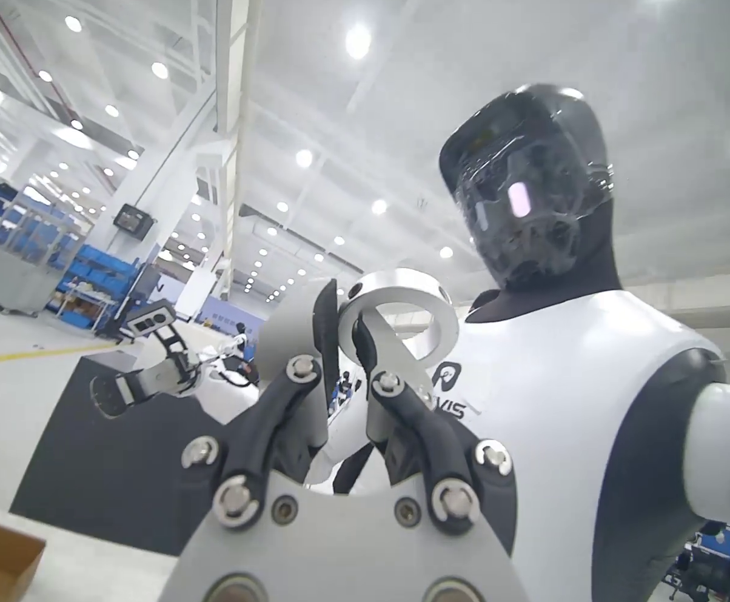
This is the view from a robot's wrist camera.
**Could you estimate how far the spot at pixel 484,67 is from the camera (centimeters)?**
374.1 centimeters

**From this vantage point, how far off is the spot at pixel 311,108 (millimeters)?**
4799 millimeters

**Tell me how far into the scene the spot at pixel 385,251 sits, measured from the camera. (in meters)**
7.709 meters

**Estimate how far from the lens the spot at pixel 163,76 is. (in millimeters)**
4449 millimeters

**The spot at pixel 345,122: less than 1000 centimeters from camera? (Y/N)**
Y

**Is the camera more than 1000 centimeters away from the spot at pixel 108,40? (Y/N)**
N

